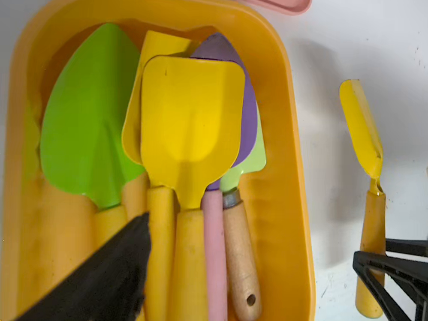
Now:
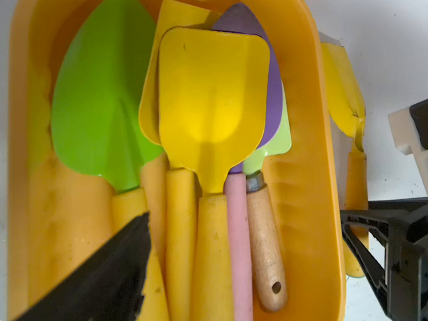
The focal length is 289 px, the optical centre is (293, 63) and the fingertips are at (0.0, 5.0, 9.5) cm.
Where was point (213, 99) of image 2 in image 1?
[192, 121]
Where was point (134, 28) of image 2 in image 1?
[119, 58]
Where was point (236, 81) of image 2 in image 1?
[214, 104]
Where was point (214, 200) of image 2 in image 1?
[191, 215]
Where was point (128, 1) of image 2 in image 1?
[115, 33]
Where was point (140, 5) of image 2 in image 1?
[126, 37]
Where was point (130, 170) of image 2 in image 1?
[112, 188]
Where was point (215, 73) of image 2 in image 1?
[193, 96]
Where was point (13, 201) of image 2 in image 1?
[6, 215]
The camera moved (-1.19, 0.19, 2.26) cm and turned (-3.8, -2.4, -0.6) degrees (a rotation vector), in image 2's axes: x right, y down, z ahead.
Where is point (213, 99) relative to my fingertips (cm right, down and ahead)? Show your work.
Match in image 1: (192, 121)
Lens distortion: small
Corrected for the turn = (192, 121) rotated by (3.8, 2.4, 0.6) degrees = (206, 100)
Disparity in x = 206 - 213 = -7 px, too small to triangulate
Estimated depth ≈ 18.5 cm
Right of the camera = (x - centre x) × depth / focal length = (213 - 293) × 18.5 / 289 = -5.1 cm
Down from the camera = (y - centre y) × depth / focal length = (99 - 63) × 18.5 / 289 = 2.3 cm
From the fingertips = (right, down, depth) - fingertips = (-5.1, 2.3, 18.5) - (0.0, 5.0, 9.5) = (-5.1, -2.7, 9.0) cm
Between the fingers? no
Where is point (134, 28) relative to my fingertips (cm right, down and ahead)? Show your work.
Match in image 1: (119, 58)
Lens distortion: small
Corrected for the turn = (119, 58) rotated by (3.8, 2.4, 0.6) degrees = (135, 37)
Disparity in y = 37 - 28 = 9 px, too small to triangulate
Estimated depth ≈ 17.2 cm
Right of the camera ≈ -9.5 cm
Down from the camera ≈ -1.9 cm
From the fingertips = (right, down, depth) - fingertips = (-9.5, -1.9, 17.2) - (0.0, 5.0, 9.5) = (-9.5, -6.9, 7.7) cm
Between the fingers? no
